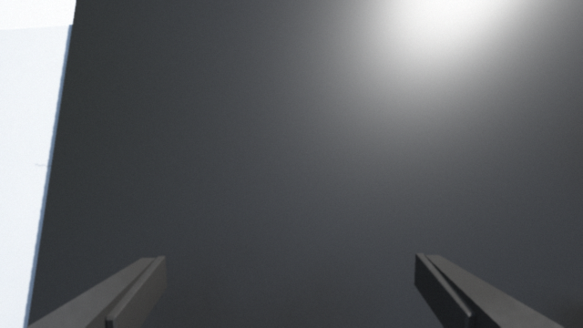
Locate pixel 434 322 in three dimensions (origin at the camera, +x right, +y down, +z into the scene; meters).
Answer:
(0.057, 0.063, 0.152)

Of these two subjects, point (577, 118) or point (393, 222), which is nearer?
point (393, 222)

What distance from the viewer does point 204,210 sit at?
0.157m

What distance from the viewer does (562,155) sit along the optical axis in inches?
7.31

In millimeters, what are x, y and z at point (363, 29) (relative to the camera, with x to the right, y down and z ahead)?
(37, -69, 198)

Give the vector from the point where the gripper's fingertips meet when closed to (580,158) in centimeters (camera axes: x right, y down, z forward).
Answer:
(14.0, -3.4, 7.1)

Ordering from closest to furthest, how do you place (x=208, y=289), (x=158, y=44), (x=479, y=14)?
(x=208, y=289)
(x=158, y=44)
(x=479, y=14)

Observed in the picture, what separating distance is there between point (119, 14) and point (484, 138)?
0.184 m

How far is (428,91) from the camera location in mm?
190

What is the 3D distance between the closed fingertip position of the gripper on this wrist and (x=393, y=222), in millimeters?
66

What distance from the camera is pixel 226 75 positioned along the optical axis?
180 millimetres

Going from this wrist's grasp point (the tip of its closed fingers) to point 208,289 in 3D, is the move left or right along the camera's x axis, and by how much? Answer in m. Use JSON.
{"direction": "left", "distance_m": 0.032}

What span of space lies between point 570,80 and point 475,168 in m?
0.080

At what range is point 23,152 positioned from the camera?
16.0 cm

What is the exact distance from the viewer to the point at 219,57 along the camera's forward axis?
183mm

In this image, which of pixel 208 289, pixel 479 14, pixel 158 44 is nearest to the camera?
pixel 208 289

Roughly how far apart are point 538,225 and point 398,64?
98mm

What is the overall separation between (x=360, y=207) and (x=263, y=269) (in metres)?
0.048

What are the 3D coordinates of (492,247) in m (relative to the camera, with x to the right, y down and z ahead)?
(0.087, 0.036, 0.166)

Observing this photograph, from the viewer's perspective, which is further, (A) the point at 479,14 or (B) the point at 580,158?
(A) the point at 479,14

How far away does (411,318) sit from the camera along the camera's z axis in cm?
15.2

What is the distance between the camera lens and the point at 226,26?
0.189 metres

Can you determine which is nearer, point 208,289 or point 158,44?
point 208,289

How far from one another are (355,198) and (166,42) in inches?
4.50

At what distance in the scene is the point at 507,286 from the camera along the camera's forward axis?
0.161 m
